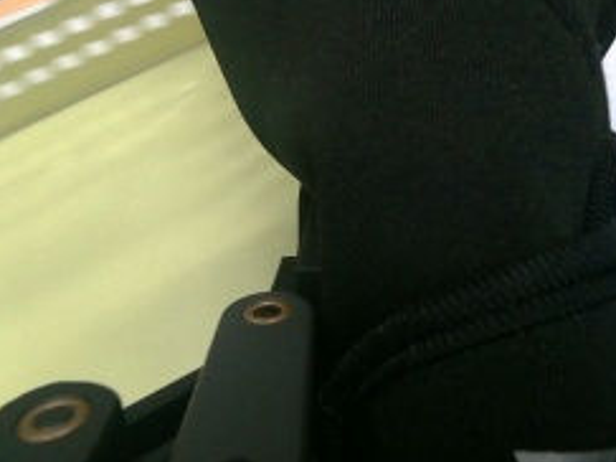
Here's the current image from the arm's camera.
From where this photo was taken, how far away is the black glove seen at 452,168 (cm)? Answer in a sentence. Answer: Along the camera's viewing axis, the black glove seen at 452,168 is 6.5 cm out.
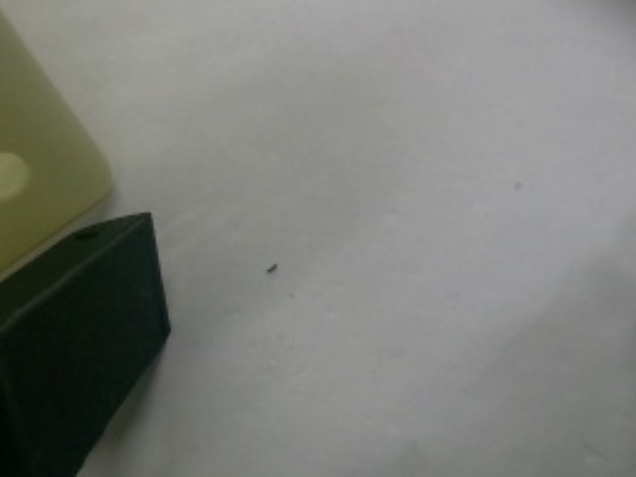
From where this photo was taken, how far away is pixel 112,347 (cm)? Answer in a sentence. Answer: Along the camera's viewing axis, pixel 112,347 is 7.6 cm out.
